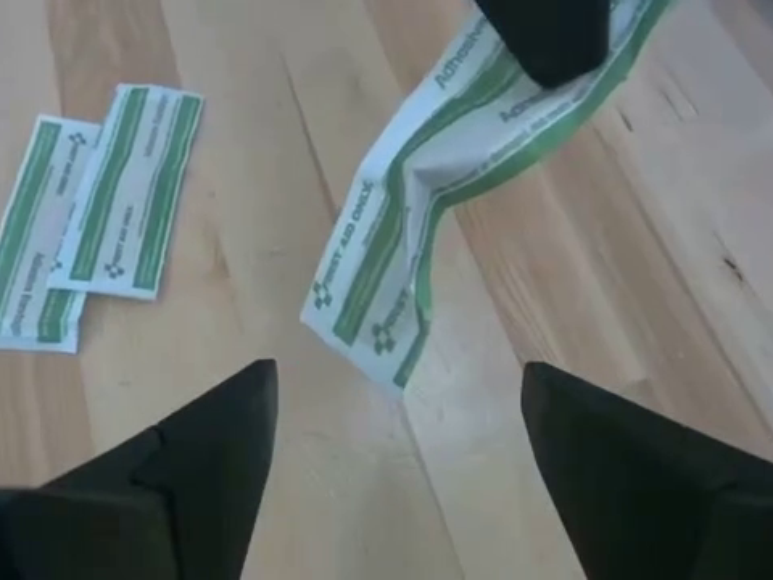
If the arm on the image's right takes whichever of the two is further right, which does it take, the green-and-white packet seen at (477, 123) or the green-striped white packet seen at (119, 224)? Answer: the green-and-white packet
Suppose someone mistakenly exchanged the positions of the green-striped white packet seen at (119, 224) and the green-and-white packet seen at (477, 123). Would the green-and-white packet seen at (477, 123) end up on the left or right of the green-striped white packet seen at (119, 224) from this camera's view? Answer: left
